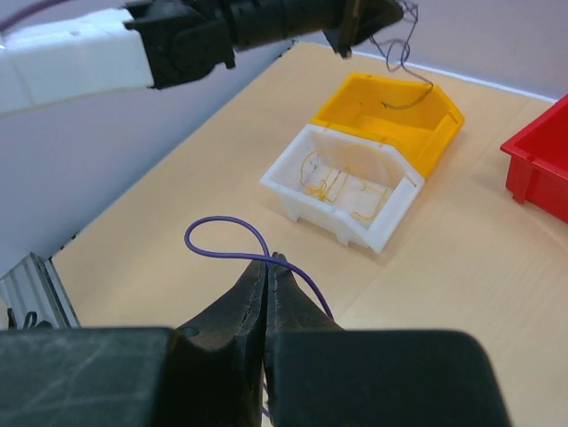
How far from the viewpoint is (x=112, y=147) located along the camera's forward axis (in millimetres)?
734

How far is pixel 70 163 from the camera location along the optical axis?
2.286 ft

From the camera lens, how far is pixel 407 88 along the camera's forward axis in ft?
1.71

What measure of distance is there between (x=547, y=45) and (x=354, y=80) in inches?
9.92

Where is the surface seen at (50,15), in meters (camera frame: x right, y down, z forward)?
(-0.373, -0.316, 0.577)

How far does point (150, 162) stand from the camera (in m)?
0.80

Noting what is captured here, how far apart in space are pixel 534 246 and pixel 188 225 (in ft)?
1.61

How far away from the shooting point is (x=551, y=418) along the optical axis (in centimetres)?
31.9

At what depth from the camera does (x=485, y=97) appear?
0.55m

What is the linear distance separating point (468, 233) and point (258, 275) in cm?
40.0

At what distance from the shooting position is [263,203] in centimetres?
58.6

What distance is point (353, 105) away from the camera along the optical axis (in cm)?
57.9

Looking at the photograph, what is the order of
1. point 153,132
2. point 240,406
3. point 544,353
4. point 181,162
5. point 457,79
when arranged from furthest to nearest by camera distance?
point 153,132
point 181,162
point 457,79
point 544,353
point 240,406

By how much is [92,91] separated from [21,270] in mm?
571

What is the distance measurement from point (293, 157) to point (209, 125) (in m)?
0.31

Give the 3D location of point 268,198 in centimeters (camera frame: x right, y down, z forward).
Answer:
(-2.5, -2.4, 58.8)

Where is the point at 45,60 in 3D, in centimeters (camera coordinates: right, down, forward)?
(-18.3, -11.7, 27.7)

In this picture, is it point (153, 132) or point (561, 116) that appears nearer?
point (561, 116)

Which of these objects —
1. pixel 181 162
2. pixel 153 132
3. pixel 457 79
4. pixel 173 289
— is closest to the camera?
pixel 173 289

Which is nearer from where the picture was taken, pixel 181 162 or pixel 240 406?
pixel 240 406

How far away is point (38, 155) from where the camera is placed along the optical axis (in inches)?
25.79

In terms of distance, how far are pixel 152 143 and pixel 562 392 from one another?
76.9 cm

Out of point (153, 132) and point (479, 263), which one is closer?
point (479, 263)
